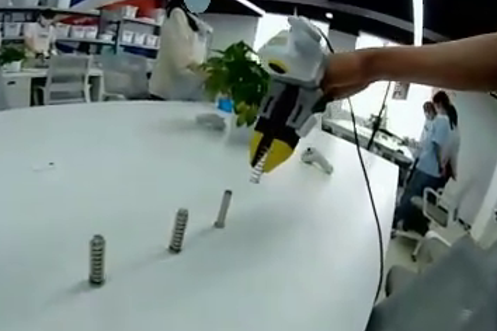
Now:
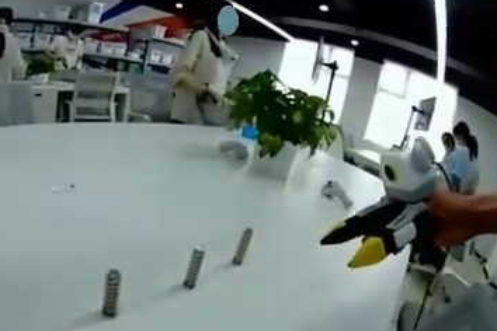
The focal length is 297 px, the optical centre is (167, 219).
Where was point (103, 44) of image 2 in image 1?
[74, 28]
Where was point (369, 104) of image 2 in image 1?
hidden
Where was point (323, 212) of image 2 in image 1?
[304, 177]
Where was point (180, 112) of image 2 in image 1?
[157, 89]
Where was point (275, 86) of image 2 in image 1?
[249, 56]
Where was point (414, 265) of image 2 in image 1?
[398, 232]
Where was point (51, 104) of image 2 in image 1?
[25, 91]
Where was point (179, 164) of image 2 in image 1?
[156, 138]
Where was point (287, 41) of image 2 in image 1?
[259, 16]
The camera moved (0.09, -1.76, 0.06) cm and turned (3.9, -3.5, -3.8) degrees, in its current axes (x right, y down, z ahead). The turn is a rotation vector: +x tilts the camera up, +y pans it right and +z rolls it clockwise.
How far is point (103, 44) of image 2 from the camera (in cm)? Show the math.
In image 1: (74, 28)
Lens distortion: too large to triangulate
Estimated depth ≈ 487.0 cm
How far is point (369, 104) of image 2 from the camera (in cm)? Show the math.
In image 1: hidden, so can't triangulate
Estimated depth ≈ 429.1 cm
